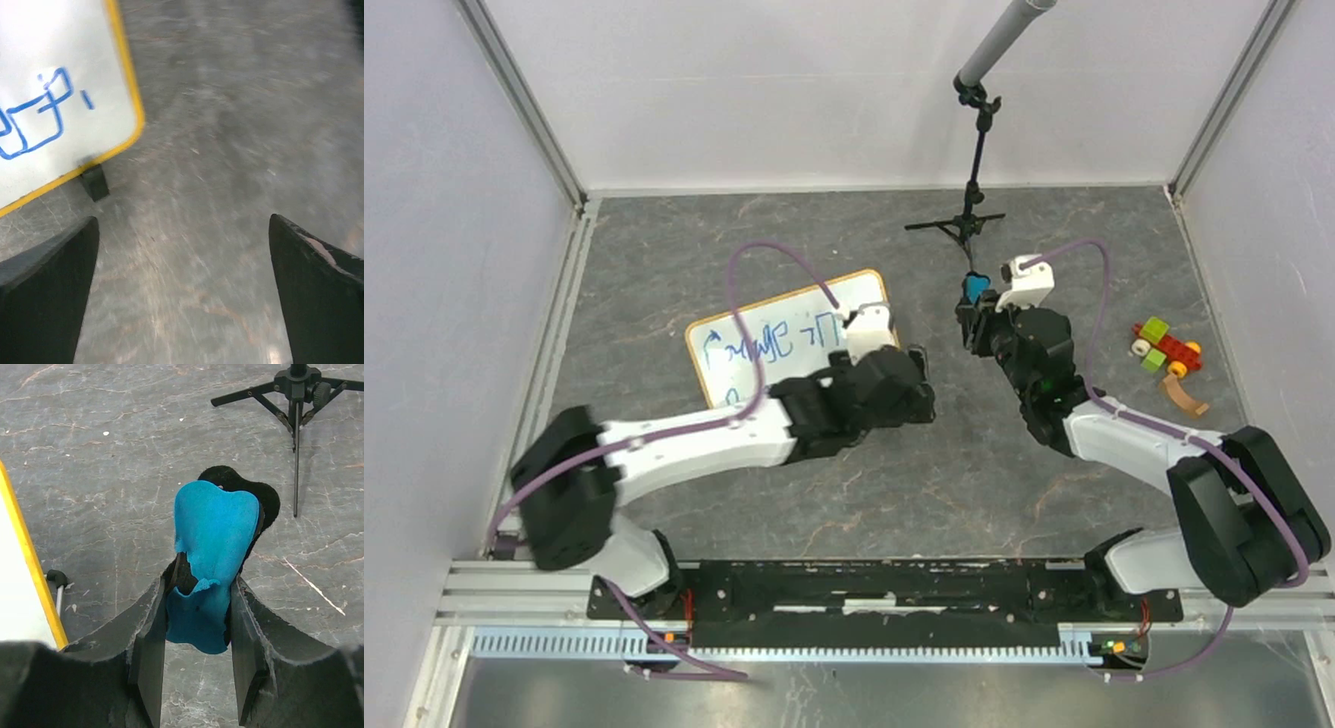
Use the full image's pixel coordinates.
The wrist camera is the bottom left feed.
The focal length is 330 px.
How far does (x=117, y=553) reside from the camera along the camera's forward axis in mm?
334

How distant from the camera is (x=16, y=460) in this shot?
439 mm

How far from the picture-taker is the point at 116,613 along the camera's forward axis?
0.305 m

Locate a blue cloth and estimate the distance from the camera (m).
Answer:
(213, 530), 0.127 m

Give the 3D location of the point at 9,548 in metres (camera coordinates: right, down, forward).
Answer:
(-0.107, 0.002, 0.210)

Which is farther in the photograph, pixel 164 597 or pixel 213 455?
pixel 213 455

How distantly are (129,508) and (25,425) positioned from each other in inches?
9.24

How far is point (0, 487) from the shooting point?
0.654 feet

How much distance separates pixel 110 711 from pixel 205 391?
0.421 metres

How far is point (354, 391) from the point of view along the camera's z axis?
0.353m

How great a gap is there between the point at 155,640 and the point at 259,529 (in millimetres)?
62

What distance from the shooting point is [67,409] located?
1.518 ft

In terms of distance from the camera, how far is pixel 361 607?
0.253m

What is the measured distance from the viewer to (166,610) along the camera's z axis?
110 millimetres

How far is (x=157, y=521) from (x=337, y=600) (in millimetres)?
186

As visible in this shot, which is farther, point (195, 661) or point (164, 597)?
point (195, 661)

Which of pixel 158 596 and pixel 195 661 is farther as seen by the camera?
pixel 195 661

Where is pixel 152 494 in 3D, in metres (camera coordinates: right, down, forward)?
(-0.031, -0.056, 0.357)
